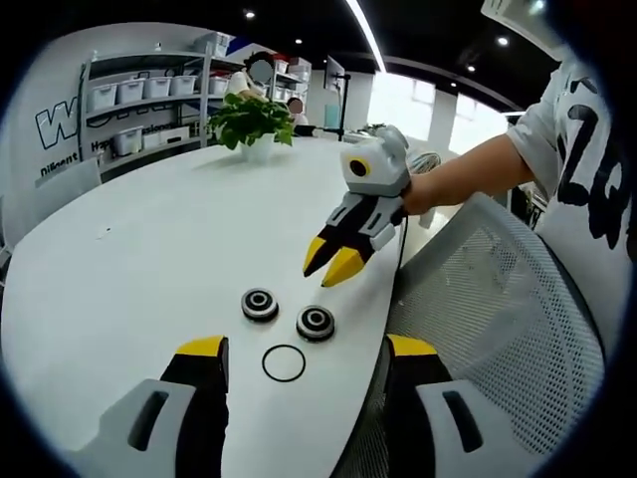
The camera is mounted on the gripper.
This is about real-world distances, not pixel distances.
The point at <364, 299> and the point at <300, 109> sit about 2.08 m from each other.
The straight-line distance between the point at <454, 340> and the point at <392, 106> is 5.63 m.
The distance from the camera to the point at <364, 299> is 0.27 m.
